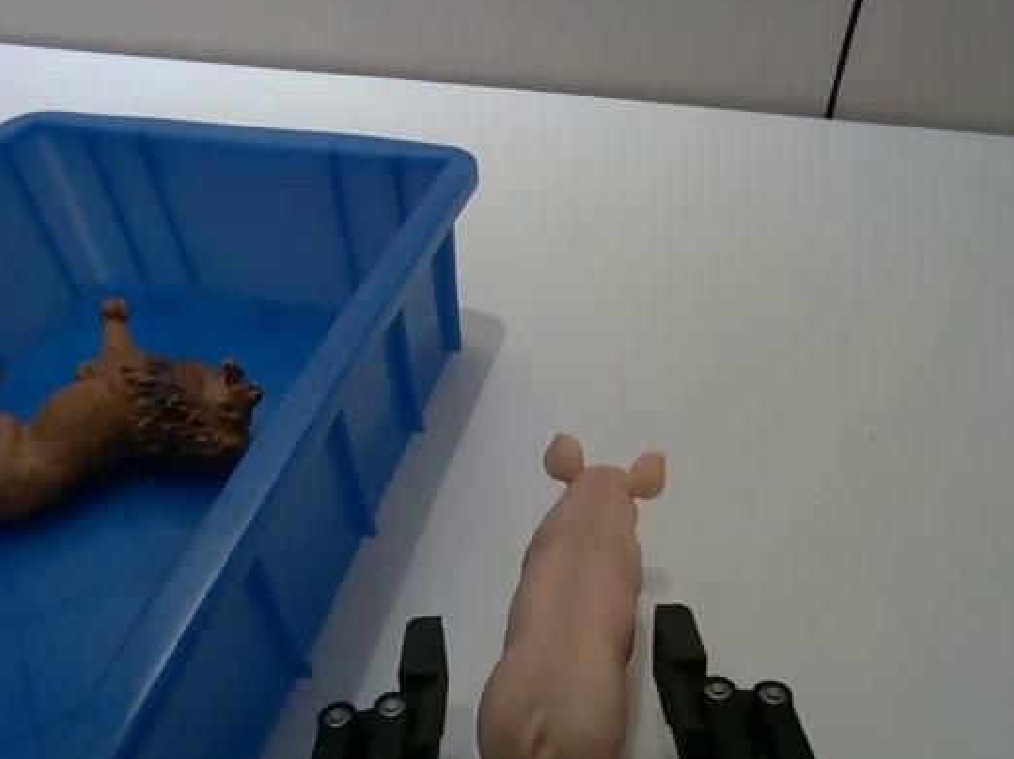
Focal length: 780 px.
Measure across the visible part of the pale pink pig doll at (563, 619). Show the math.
Real span ≈ 2.8 cm
Endpoints: (508, 612), (634, 630)
Span in pixels = sqrt((634 - 508)^2 + (630 - 612)^2) = 127 px
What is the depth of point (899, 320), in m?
0.320
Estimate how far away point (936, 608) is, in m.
0.220
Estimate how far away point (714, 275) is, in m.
0.344
